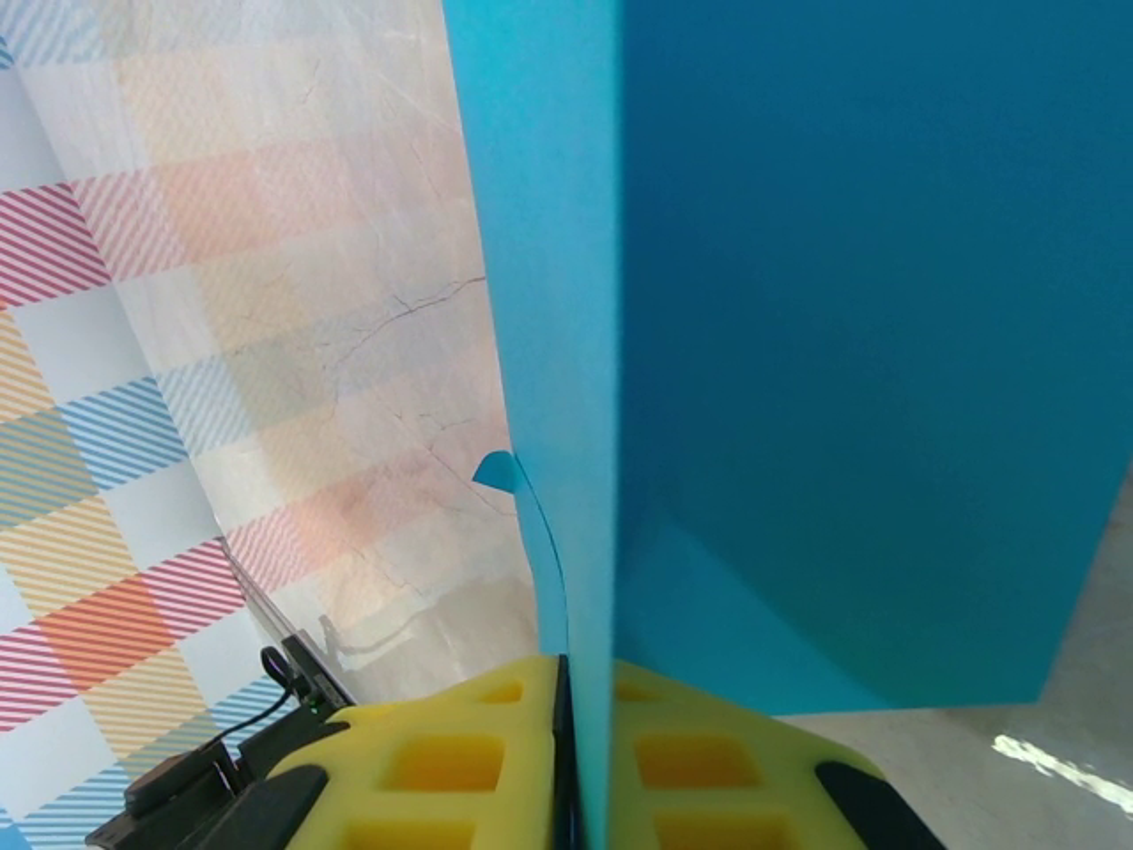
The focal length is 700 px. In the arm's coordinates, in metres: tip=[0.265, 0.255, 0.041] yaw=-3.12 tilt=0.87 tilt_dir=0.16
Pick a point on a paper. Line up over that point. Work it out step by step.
Paper: at (850, 319)
Going straight down, the gripper lands at: (653, 628)
Error right in the picture ≈ 0.014 m
Error up in the picture ≈ 0.051 m
Picture right, in the arm's axes = (cos(yaw), sin(yaw)) = (cos(-3.12), sin(-3.12)) = (-1.000, -0.022)
Picture up, in the arm's axes = (-sin(yaw), cos(yaw)) = (0.022, -1.000)
Move = error right × picture right + error up × picture up = 0.014 × (-1.000, -0.022) + 0.051 × (0.022, -1.000) = (-0.013, -0.051) m
New position = tip + move = (0.265, 0.255) + (-0.013, -0.051) = (0.252, 0.204) m
Length of the move = √((-0.013)² + (-0.051)²) = 0.053 m
Lined up to begin with (within 0.02 m)? 0.053 ≥ 0.02, so no
